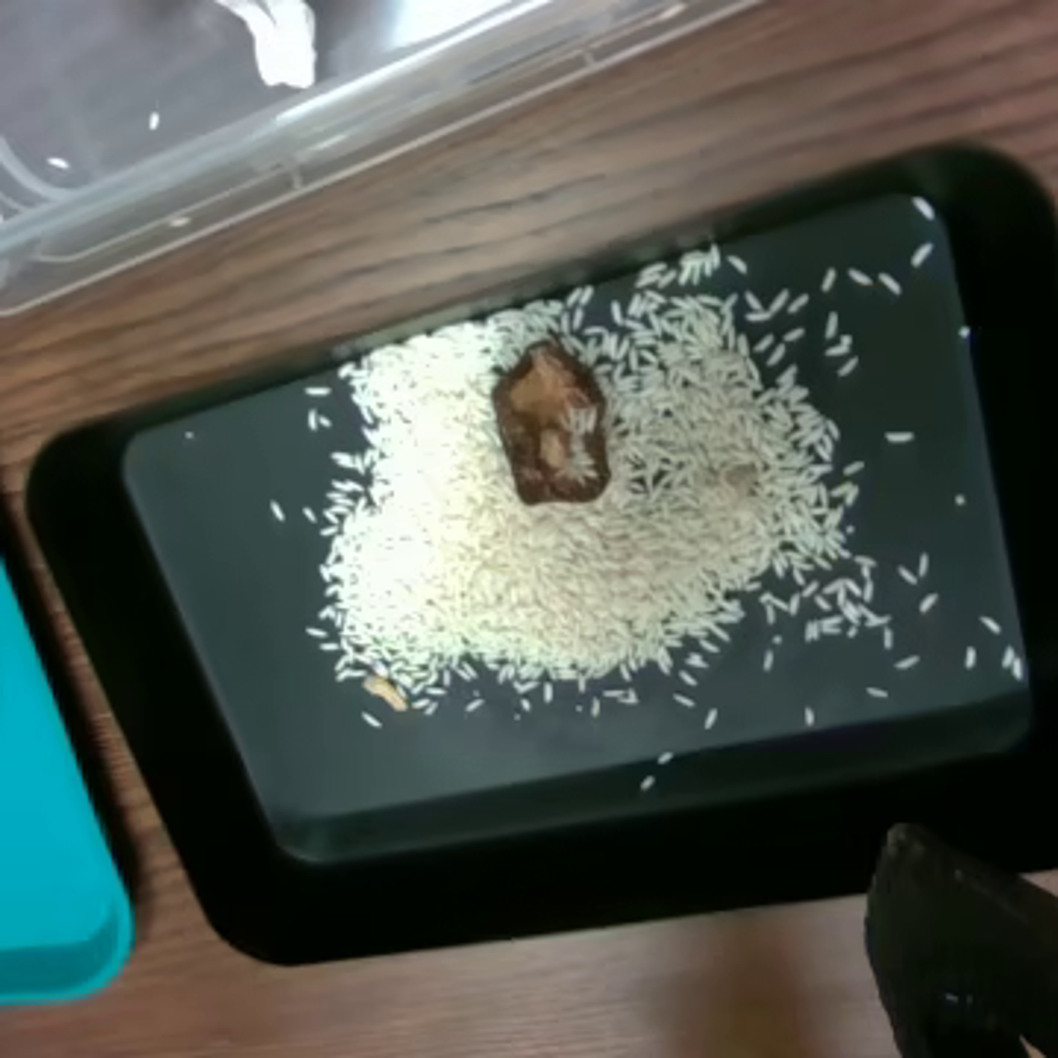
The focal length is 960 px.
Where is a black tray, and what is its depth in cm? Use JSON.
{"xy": [459, 827], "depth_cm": 32.6}
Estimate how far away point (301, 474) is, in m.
0.297
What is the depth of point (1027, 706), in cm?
27.3
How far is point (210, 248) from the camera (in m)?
0.284
